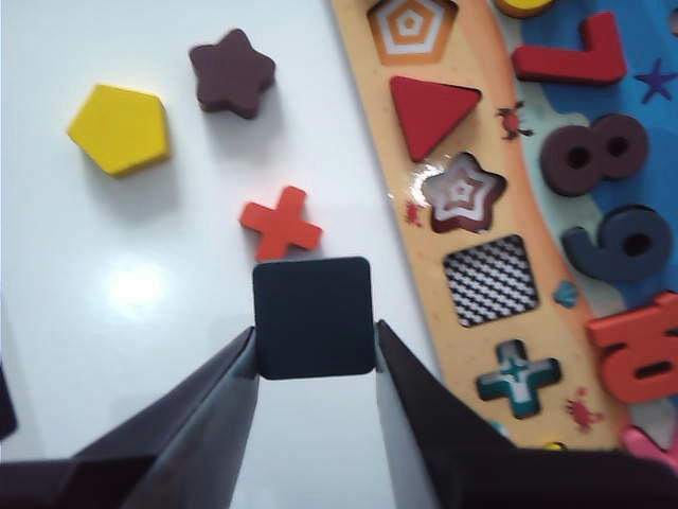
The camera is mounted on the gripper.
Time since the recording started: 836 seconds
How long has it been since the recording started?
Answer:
It has been 836 seconds since the recording started.
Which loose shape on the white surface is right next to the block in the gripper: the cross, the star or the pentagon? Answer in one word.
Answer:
Cross
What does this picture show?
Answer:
A gripper holds a dark square block over a white surface with a few loose shapes, beside a colourful puzzle board with numbers and shape slots.
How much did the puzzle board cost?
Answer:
The photo can't tell us what it cost.
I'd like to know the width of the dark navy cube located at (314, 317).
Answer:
1.1 in.
